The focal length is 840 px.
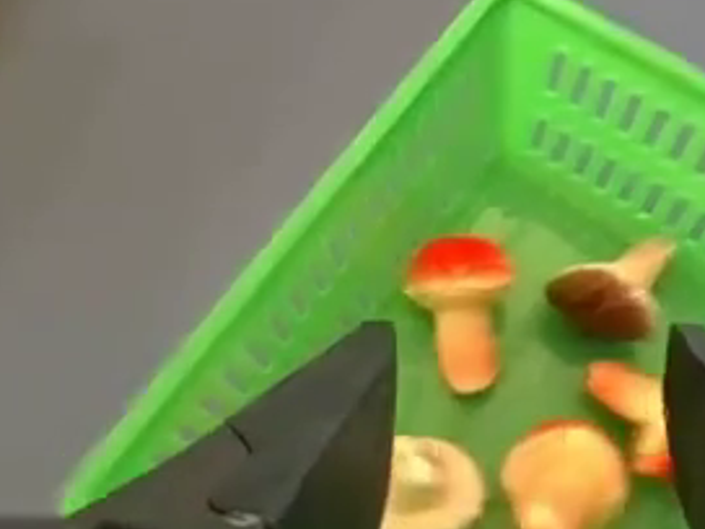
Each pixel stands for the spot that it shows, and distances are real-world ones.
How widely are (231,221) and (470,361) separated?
8.1cm

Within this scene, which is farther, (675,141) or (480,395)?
(480,395)

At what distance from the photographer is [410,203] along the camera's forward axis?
0.21m

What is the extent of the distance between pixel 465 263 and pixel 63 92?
0.14 metres

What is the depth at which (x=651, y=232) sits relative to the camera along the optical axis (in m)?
0.22

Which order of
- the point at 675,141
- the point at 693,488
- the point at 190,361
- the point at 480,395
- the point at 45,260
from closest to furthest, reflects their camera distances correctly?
the point at 693,488 < the point at 190,361 < the point at 675,141 < the point at 480,395 < the point at 45,260

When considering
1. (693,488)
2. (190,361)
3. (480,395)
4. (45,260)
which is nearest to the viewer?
(693,488)

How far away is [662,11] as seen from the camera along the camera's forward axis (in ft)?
0.83

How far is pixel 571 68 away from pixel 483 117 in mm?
27

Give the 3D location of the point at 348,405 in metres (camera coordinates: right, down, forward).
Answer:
(0.000, 0.014, 0.084)

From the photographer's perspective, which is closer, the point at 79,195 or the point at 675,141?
the point at 675,141

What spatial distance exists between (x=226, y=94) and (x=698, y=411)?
0.20 metres

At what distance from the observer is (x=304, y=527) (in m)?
0.07

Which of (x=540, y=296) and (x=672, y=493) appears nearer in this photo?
(x=672, y=493)

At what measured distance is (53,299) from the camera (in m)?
0.24

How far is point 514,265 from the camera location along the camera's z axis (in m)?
0.22

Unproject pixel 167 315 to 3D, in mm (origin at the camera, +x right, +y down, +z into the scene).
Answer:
(-49, 13, 235)

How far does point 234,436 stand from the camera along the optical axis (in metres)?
0.08

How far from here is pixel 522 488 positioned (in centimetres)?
18.5

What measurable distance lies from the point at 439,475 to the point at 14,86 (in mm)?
180

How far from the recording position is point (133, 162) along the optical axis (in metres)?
0.25

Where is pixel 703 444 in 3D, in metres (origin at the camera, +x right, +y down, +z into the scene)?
(0.038, 0.019, 0.088)

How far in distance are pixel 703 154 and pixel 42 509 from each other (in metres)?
0.18
